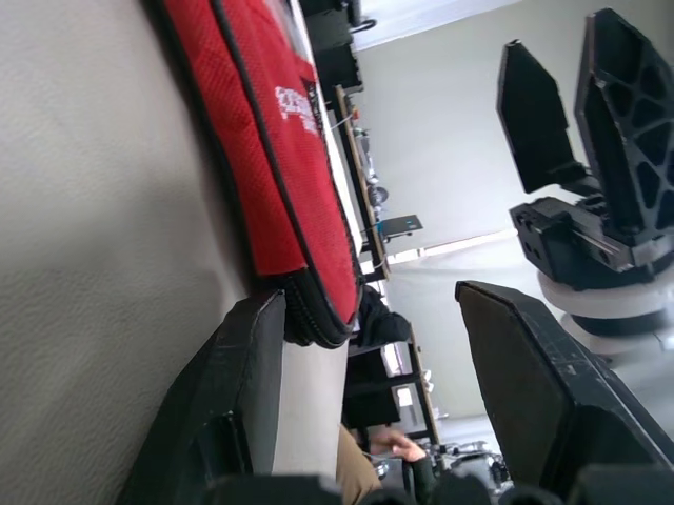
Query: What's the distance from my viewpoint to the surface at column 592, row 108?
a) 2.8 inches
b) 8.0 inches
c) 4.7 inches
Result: c
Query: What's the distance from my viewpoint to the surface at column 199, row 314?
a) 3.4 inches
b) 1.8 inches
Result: a
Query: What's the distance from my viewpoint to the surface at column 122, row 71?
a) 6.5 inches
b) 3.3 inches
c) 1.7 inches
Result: b
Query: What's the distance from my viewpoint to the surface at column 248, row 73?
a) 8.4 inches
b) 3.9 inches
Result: b
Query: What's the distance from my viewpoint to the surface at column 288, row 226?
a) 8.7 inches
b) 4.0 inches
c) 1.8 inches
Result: b
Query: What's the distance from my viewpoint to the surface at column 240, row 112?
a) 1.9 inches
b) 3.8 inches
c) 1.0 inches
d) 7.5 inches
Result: b
